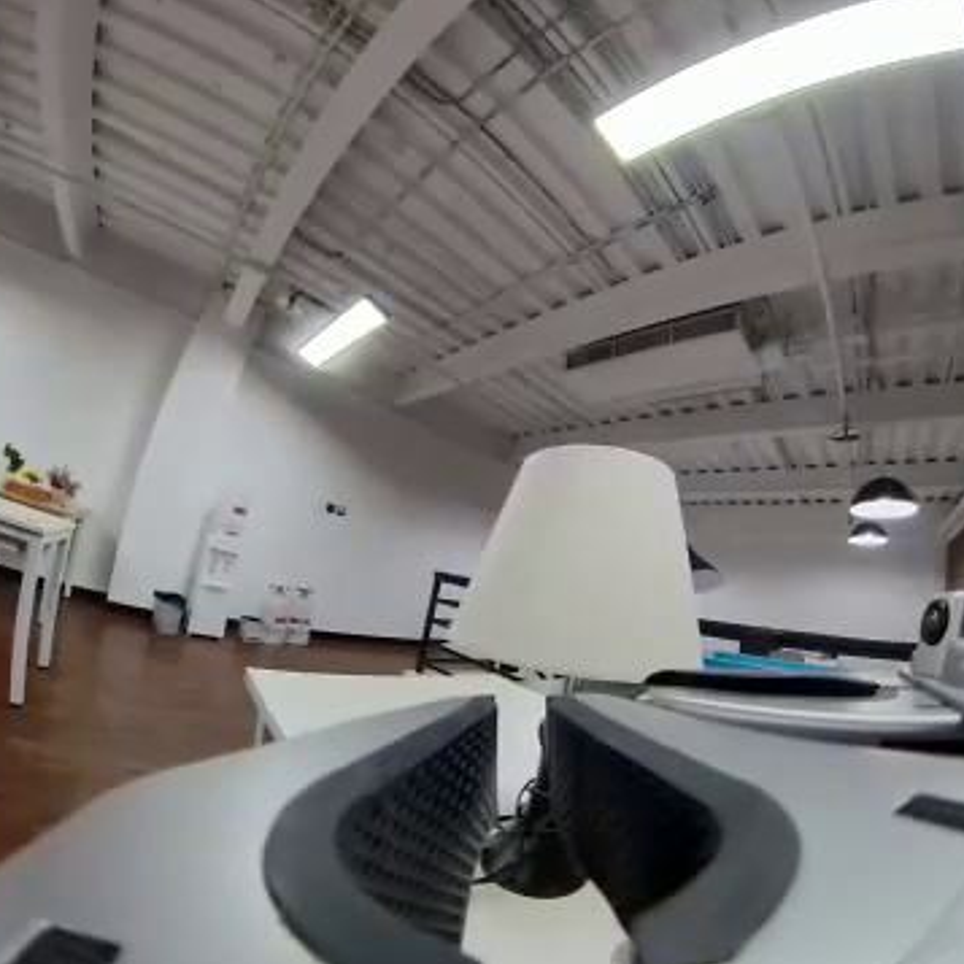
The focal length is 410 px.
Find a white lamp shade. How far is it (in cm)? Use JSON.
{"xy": [579, 587], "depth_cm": 25.2}
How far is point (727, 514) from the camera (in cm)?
516.9
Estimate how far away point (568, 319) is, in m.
2.62
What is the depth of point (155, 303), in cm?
253.6
